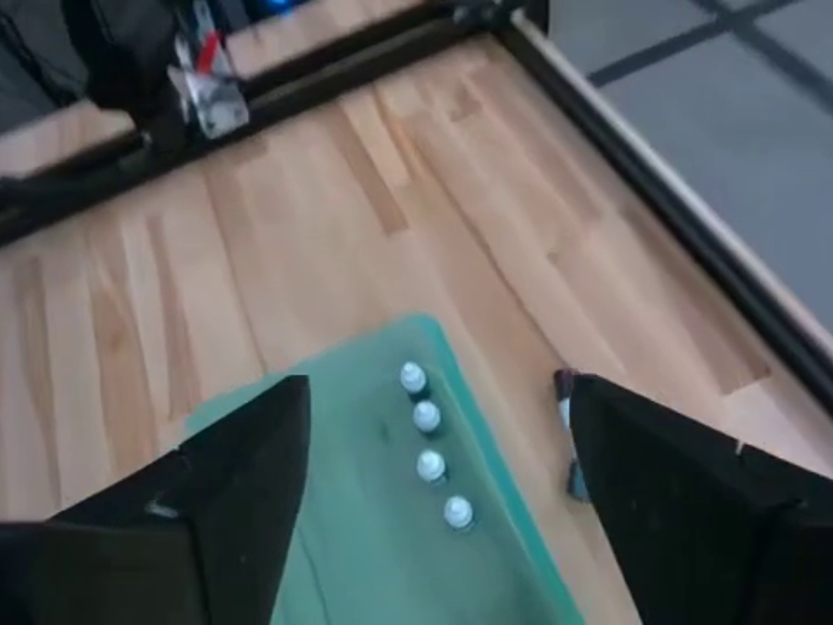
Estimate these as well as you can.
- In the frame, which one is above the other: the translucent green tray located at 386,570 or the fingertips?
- The fingertips
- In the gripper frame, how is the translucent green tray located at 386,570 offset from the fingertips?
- Left: 0.020 m; down: 0.243 m; forward: 0.198 m
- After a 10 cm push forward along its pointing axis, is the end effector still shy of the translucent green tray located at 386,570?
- Yes
